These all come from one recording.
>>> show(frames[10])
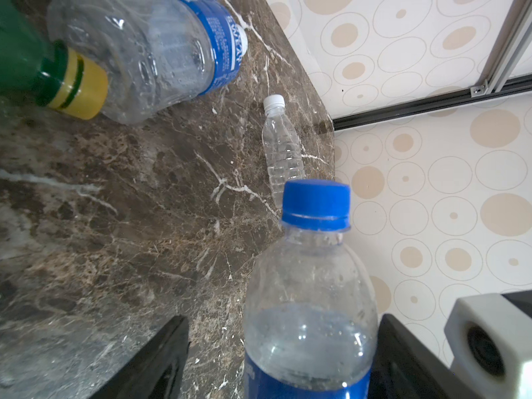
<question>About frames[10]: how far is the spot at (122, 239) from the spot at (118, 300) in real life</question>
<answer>0.040 m.</answer>
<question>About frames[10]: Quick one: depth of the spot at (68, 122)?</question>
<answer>0.146 m.</answer>
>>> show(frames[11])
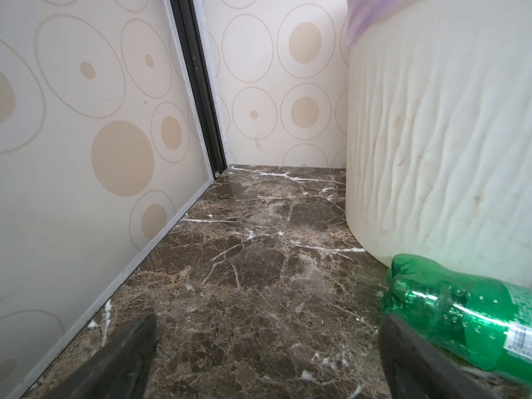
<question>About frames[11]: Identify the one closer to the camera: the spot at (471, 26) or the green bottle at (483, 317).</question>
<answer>The spot at (471, 26).</answer>
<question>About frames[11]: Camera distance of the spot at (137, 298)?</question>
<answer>0.255 m.</answer>
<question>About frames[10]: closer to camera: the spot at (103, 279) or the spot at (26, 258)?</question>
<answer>The spot at (26, 258).</answer>
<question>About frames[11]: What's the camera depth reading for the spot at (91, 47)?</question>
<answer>0.280 m.</answer>
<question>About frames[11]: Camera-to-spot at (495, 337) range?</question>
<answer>0.141 m.</answer>
